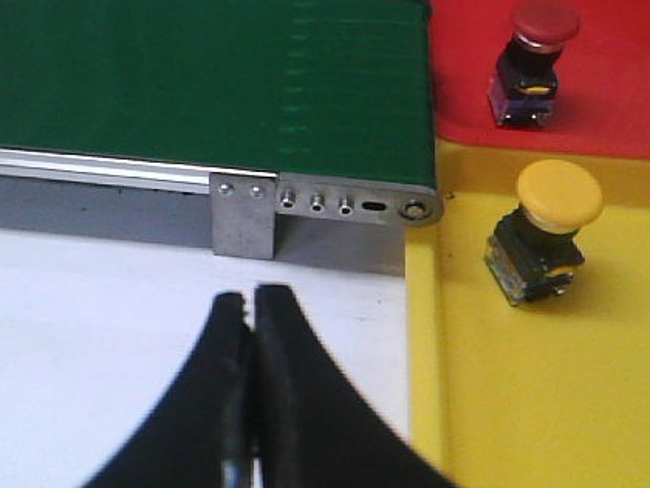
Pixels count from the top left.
Q: Calling sorted(objects, key=lambda o: o.y) on pixel coordinates with y pointing down, which is last, the red button located at x=545, y=19 or the yellow button located at x=557, y=192?
a: the red button
b: the yellow button
A: b
Q: Reading the photo right to left like a line of Arabic text, do you come to the red button located at x=545, y=19 before or after the photo's centre?
a: after
b: before
A: b
Q: If you pan a magnifier downward starting at the photo's top edge, which of the yellow button located at x=557, y=192 or the red button located at x=545, y=19 does it pass over first?
a: the red button
b: the yellow button
A: a
Q: Which of the gripper's sides, right or left, faces away from the red button located at x=545, y=19 from the wrist camera's view?
a: right
b: left
A: b
